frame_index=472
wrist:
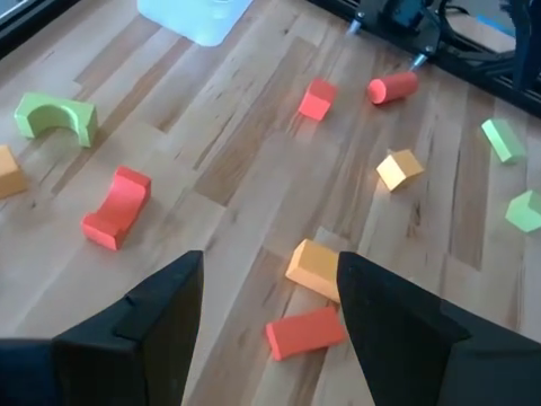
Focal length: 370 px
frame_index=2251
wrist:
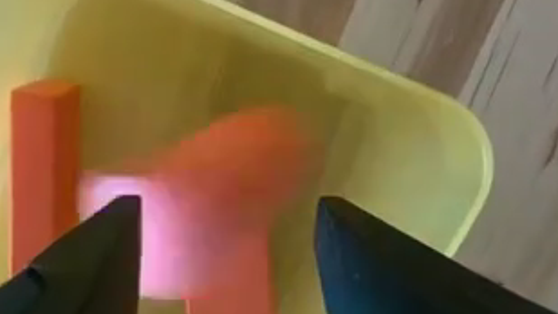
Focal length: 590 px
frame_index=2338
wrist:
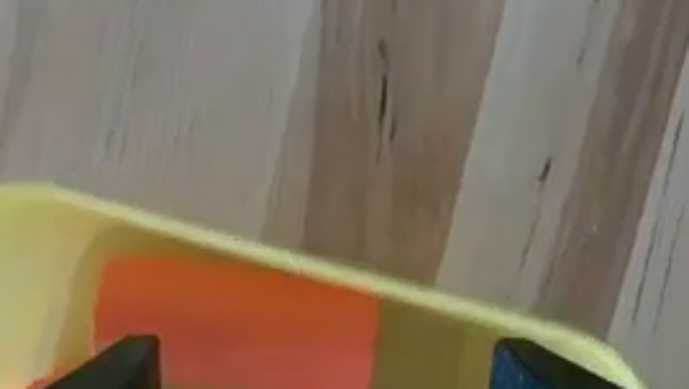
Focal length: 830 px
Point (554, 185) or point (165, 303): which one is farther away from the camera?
point (554, 185)
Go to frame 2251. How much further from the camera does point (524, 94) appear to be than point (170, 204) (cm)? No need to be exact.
4 cm
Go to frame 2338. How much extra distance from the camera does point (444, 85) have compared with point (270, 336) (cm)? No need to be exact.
3 cm
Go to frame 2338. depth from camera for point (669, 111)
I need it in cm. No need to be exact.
21 cm
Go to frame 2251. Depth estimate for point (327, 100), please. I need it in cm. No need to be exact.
20 cm
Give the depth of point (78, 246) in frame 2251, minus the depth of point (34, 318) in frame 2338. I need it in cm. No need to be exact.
-12 cm
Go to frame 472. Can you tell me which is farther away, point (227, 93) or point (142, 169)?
point (227, 93)
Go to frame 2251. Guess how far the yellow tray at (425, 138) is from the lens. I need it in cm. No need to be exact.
21 cm
